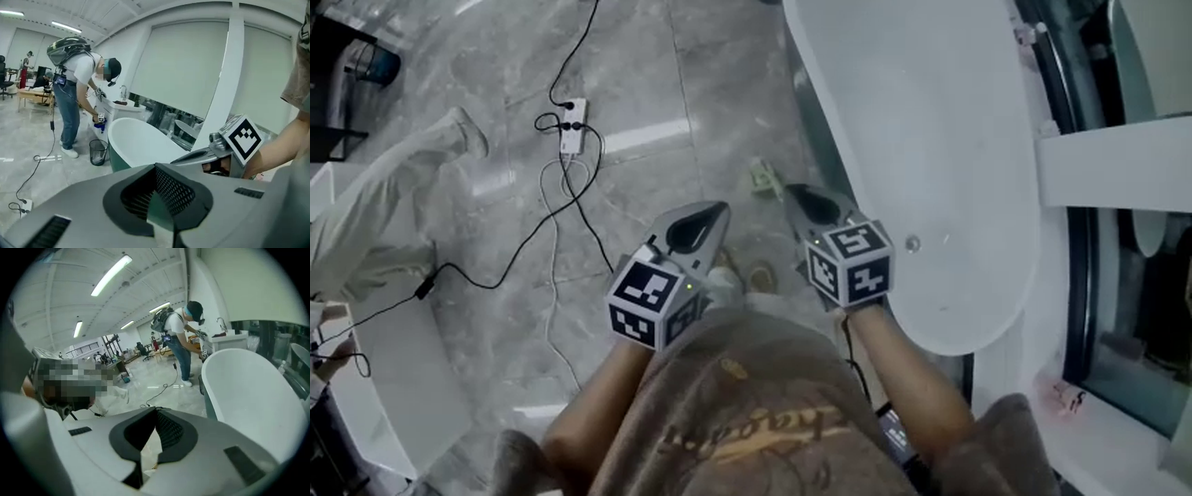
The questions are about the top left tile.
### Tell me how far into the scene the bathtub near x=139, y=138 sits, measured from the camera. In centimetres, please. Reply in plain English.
The estimated depth of the bathtub near x=139, y=138 from the camera is 107.7 cm.

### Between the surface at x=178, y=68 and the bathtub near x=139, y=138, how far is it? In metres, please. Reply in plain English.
Between the bathtub near x=139, y=138 and the surface at x=178, y=68, the distance is 1.147 m.

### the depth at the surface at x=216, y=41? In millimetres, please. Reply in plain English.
From where the picture was taken, the surface at x=216, y=41 is about 821 mm away.

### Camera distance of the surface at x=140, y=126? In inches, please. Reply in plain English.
The estimated depth of the surface at x=140, y=126 from the camera is 43.6 in.

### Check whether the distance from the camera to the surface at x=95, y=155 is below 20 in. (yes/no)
No.

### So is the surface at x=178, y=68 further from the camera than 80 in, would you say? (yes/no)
No.

